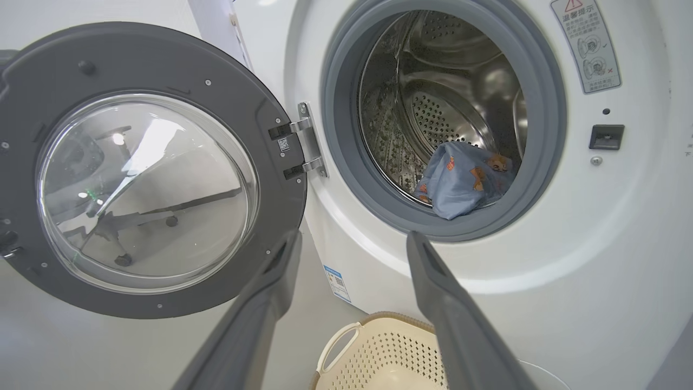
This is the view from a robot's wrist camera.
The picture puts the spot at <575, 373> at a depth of 0.31 m.
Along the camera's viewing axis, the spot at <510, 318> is 0.34 m out.
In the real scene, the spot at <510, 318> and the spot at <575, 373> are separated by 0.10 m, point to point.
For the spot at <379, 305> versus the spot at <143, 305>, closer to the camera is the spot at <143, 305>.
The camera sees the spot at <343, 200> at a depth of 0.50 m.
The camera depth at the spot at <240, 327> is 0.06 m.
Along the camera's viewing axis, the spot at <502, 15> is 0.22 m out.
